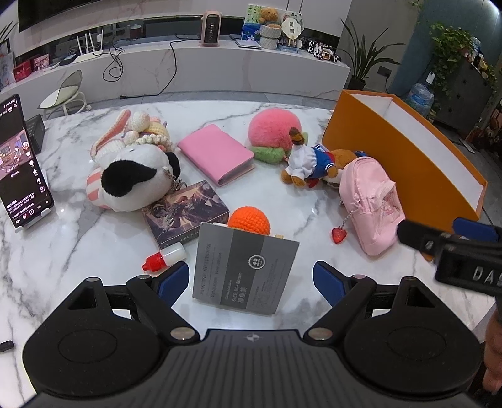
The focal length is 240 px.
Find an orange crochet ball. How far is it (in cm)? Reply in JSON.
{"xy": [248, 220], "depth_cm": 22.0}
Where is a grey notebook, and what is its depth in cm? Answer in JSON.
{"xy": [245, 267], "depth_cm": 19.3}
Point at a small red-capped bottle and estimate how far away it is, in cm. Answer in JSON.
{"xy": [165, 256], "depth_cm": 22.3}
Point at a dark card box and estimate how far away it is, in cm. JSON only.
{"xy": [185, 213], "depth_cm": 24.9}
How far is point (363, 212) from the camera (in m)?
0.257
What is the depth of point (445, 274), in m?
0.090
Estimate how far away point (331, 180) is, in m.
0.316
